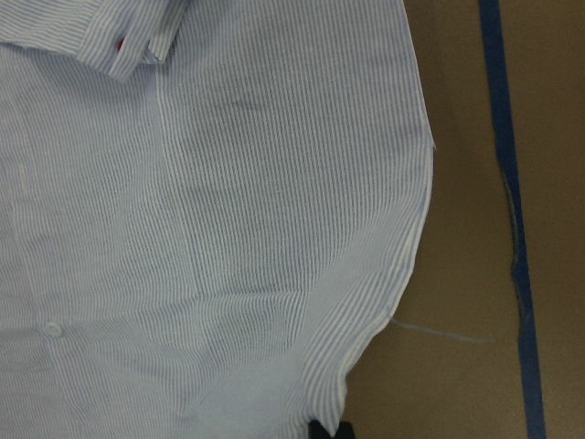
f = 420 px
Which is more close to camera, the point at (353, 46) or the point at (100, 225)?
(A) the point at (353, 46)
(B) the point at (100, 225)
A
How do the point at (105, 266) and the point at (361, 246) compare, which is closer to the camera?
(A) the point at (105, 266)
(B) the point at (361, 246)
B
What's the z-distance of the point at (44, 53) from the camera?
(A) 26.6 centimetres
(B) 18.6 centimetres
A
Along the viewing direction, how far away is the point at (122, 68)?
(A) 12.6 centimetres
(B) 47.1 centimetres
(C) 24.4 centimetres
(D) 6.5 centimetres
C
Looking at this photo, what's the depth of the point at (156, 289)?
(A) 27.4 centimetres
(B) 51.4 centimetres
A
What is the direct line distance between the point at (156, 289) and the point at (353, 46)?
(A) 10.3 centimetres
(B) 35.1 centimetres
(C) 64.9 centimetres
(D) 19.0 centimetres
D
